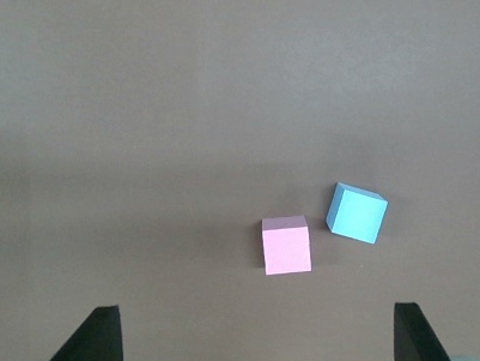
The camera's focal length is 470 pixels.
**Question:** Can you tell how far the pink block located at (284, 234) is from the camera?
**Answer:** 605 millimeters

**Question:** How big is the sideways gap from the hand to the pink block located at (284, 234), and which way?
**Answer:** Right by 9 millimeters

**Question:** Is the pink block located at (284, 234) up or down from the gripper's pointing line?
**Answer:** Down

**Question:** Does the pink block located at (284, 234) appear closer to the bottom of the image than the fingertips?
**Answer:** No

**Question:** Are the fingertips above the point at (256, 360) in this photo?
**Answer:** Yes

